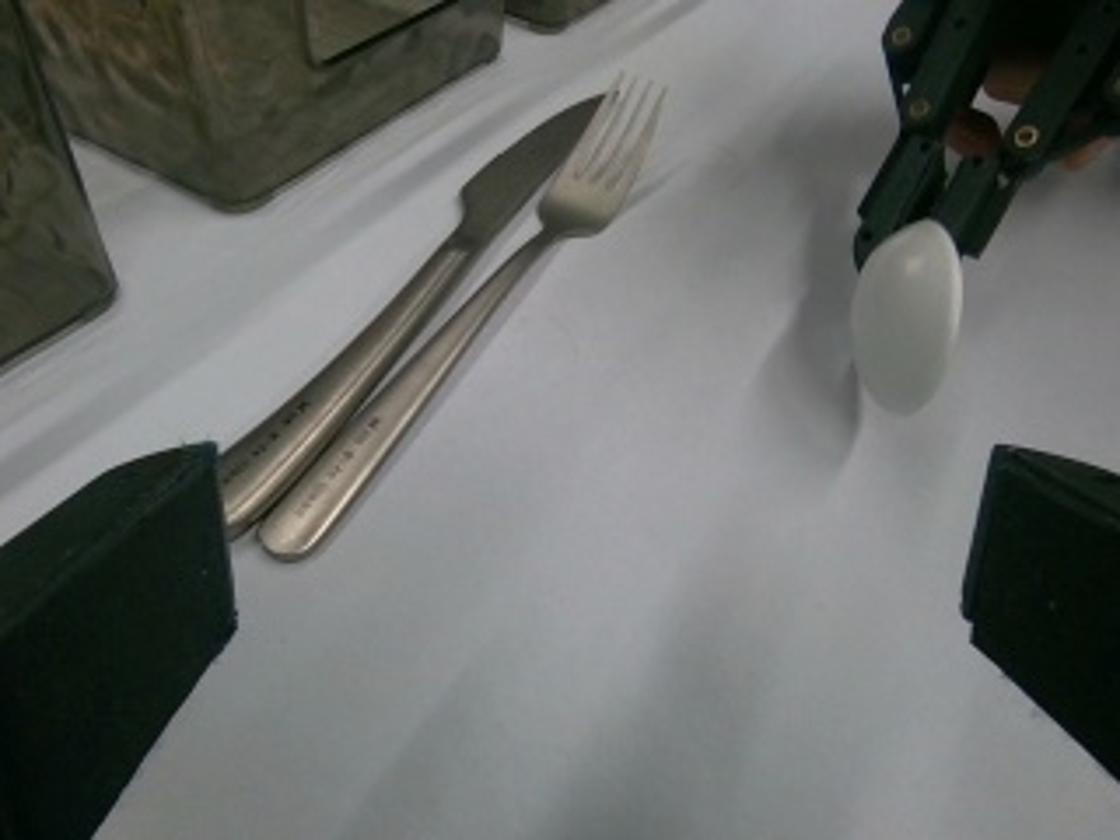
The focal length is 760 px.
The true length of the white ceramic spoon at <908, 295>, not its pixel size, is 0.044 m.
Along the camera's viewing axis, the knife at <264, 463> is 0.166 m out.
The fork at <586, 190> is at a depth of 0.252 m.
